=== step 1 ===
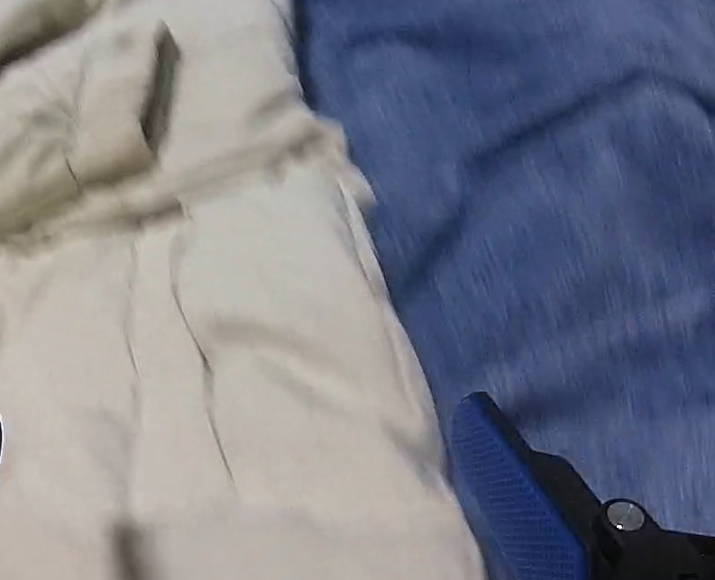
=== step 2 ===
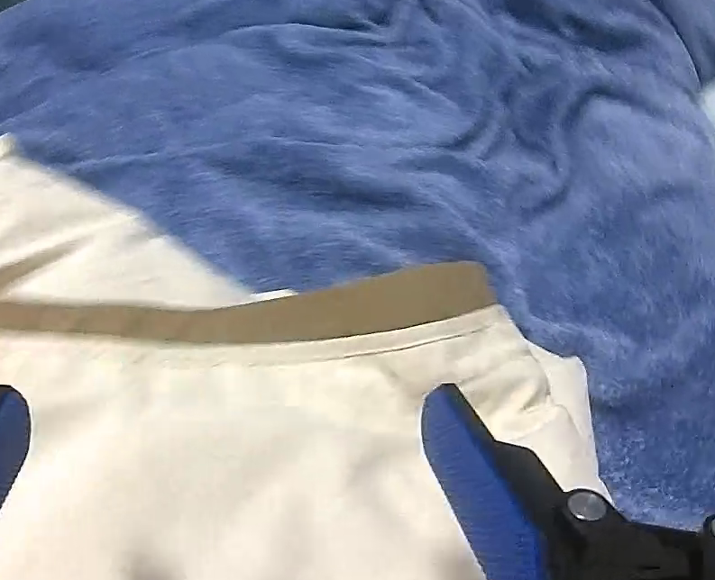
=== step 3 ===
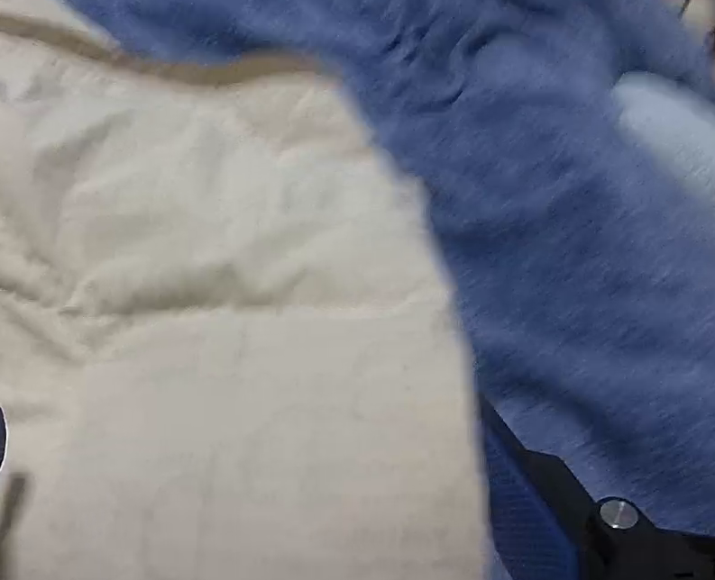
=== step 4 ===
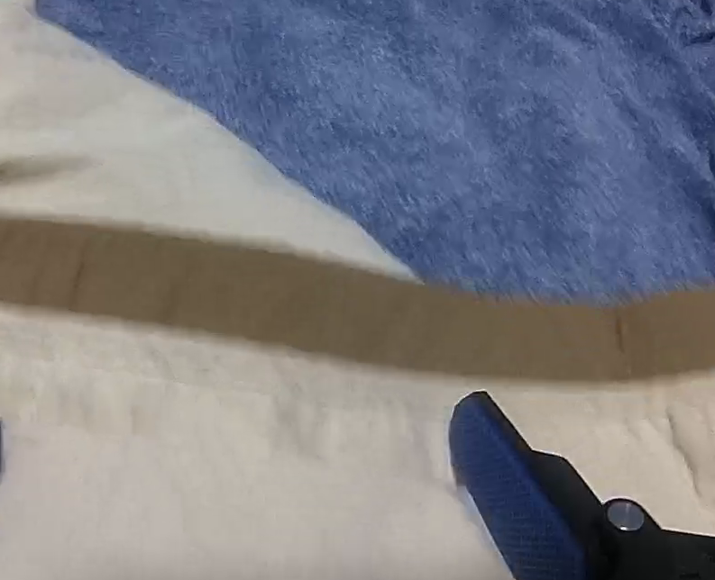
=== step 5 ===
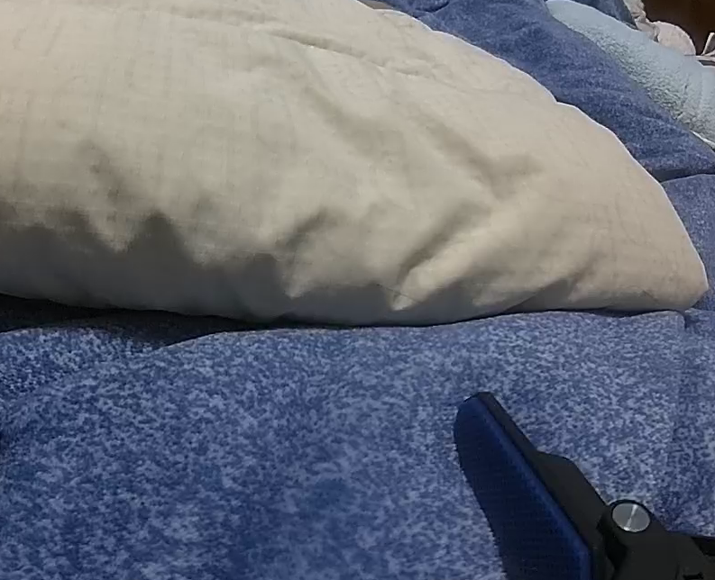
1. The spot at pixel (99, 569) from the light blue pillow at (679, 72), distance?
About 31.2 inches.
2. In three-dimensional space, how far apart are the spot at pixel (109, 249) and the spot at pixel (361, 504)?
About 3.6 inches.
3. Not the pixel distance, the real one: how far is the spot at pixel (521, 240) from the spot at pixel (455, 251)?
About 0.9 inches.
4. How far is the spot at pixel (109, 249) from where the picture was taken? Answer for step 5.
About 5.3 inches.
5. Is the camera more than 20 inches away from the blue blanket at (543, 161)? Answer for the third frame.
No.
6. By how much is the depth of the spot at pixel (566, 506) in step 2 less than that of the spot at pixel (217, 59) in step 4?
7.8 inches.
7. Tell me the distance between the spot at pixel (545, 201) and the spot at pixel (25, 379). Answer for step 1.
About 9.8 inches.
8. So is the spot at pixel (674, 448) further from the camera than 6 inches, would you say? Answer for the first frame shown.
Yes.
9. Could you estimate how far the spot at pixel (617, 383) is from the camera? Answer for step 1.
About 8.2 inches.
